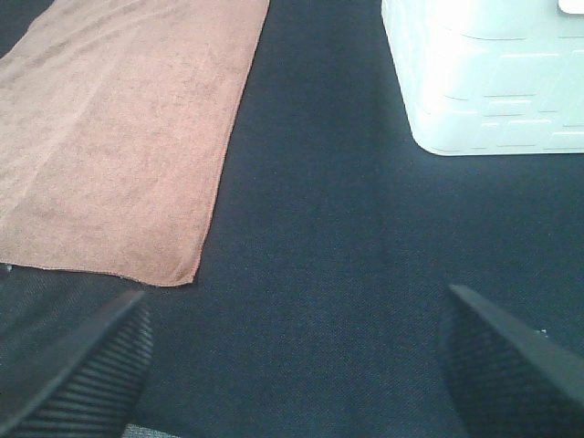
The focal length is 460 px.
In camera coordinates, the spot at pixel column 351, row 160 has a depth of 19.1 in.
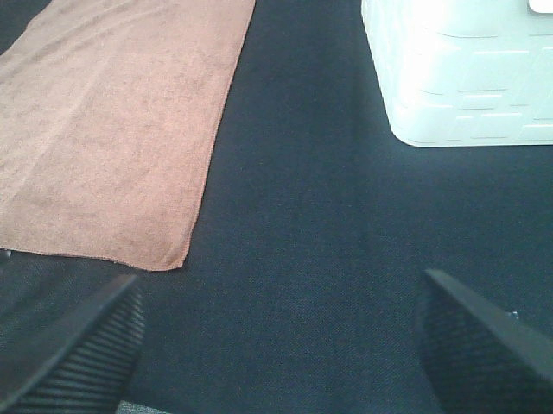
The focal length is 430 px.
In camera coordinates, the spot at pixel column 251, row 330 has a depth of 14.1 in.
